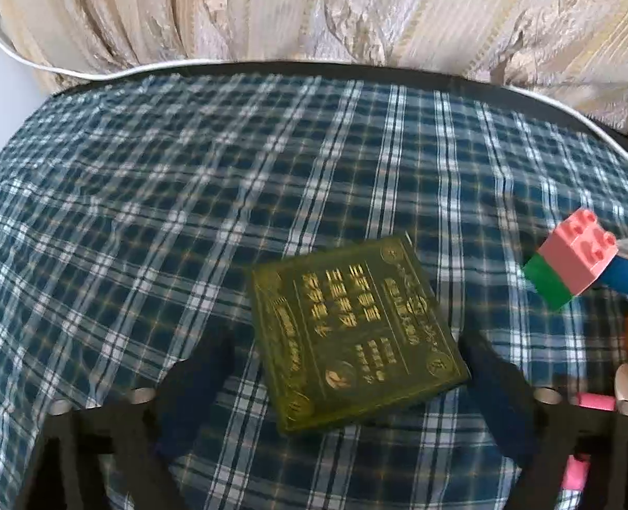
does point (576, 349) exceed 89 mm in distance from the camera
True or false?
true

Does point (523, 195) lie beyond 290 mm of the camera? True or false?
false

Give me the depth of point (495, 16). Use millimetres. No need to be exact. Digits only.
179

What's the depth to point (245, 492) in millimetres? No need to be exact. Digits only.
98

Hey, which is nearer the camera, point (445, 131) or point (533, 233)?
point (533, 233)

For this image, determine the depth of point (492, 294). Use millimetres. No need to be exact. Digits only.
136

